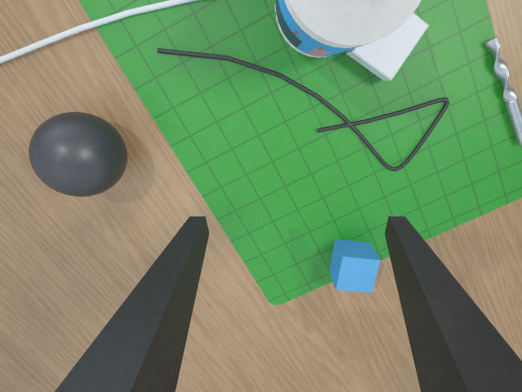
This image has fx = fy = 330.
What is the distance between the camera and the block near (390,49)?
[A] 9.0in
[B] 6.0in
A
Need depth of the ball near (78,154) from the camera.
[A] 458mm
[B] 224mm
B
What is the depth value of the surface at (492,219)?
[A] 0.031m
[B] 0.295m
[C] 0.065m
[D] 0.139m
B
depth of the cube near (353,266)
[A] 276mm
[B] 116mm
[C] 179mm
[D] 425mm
A
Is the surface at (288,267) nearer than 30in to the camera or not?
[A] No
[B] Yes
B
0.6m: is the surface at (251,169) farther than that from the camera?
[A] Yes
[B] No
B
